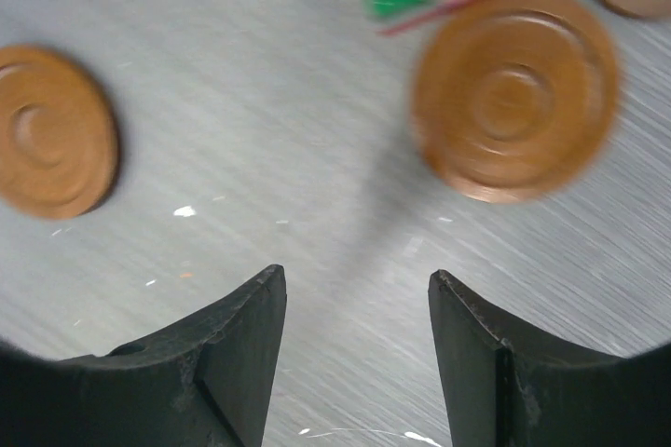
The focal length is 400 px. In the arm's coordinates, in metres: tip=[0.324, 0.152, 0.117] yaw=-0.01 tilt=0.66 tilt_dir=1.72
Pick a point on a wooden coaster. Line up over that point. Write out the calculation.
Wooden coaster: pixel (47, 153)
Going straight down, the gripper lands at: (379, 220)
Gap right in the image ≈ -0.219 m
Gap up in the image ≈ 0.043 m
Image right, in the arm's axes = (cos(yaw), sin(yaw)) = (cos(-0.01), sin(-0.01)) = (1.000, -0.010)
Image up, in the arm's axes = (-sin(yaw), cos(yaw)) = (0.010, 1.000)
Move = gap right × image right + gap up × image up = -0.219 × (1.000, -0.010) + 0.043 × (0.010, 1.000) = (-0.219, 0.045) m
Goal = tip + move = (0.324, 0.152) + (-0.219, 0.045) = (0.105, 0.197) m
Distance to move = √((-0.219)² + 0.045²) = 0.224 m
Lined up to begin with (within 0.02 m)? 0.224 ≥ 0.02, so no
